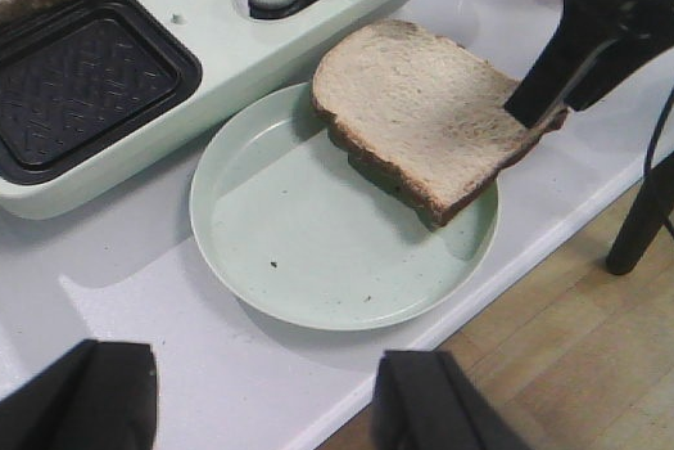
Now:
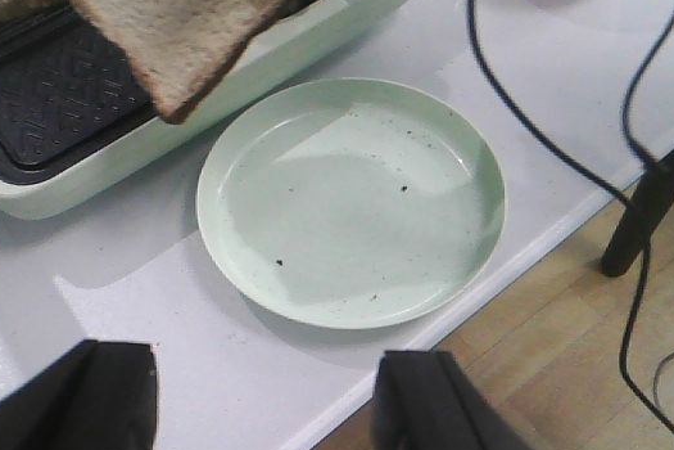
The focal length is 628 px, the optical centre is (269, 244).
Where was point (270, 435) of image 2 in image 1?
[273, 433]
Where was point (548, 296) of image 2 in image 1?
[554, 294]
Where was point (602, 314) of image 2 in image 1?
[609, 312]
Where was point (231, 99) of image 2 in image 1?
[234, 99]
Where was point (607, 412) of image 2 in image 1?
[614, 410]
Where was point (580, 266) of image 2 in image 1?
[586, 265]
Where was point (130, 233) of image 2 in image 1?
[134, 233]
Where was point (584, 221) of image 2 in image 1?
[588, 219]
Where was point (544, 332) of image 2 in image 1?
[551, 330]
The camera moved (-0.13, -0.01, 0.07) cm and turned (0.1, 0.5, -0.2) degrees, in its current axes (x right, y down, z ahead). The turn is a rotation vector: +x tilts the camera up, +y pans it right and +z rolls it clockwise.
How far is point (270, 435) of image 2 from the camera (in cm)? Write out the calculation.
In image 1: (273, 433)
Lens distortion: small
Without the rotation = (273, 433) rotated by (-0.1, -0.5, 0.2) degrees = (267, 434)
Parallax in x = 267 - 270 = -3 px, too small to triangulate
Depth: about 32.9 cm
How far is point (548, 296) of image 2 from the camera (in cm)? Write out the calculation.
In image 1: (554, 294)
Lens distortion: small
Without the rotation = (554, 294) rotated by (-0.1, -0.5, 0.2) degrees = (547, 296)
Parallax in x = 547 - 548 = -1 px, too small to triangulate
Depth: about 117.6 cm
